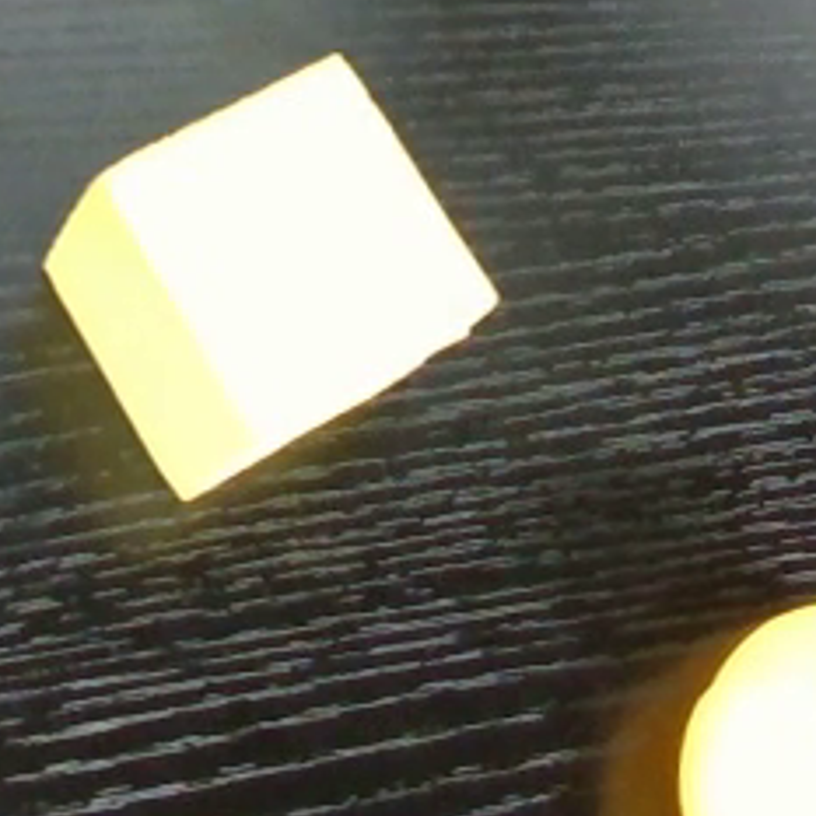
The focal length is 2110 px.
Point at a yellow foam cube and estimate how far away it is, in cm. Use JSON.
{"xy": [260, 271], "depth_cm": 24.6}
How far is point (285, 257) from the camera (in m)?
0.247
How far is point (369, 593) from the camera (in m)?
0.272
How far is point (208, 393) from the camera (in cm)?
24.6
